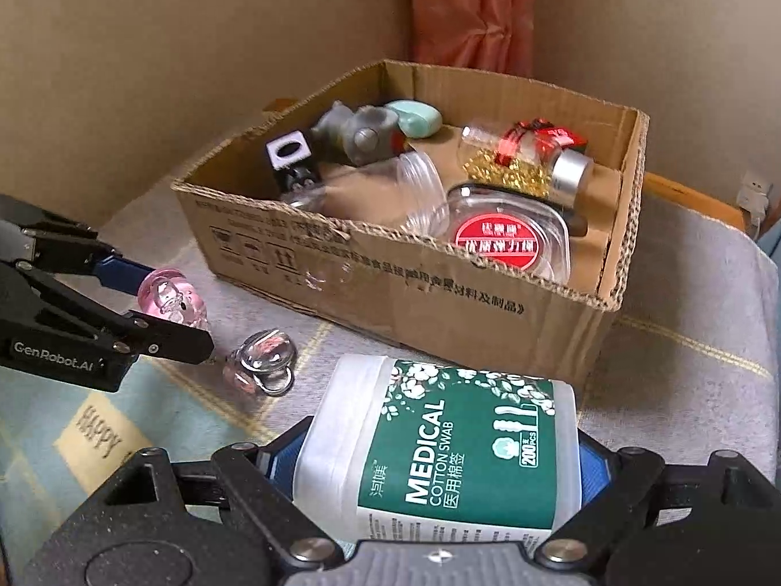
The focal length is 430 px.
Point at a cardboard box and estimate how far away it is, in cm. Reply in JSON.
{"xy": [424, 294], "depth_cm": 18.9}
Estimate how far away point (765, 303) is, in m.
0.273
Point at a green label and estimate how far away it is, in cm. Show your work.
Location: (462, 444)
Opposite edges: (375, 433), (555, 457)
Size in the image = sqrt((555 - 375)^2 + (457 - 433)^2) = 182 px
True size: about 4.4 cm
Depth = focal length * true size / size in the image = 430 * 4.4 / 182 = 10.4 cm
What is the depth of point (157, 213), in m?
0.315
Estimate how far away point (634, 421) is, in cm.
20.9
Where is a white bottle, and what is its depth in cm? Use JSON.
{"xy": [414, 452], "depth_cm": 9.8}
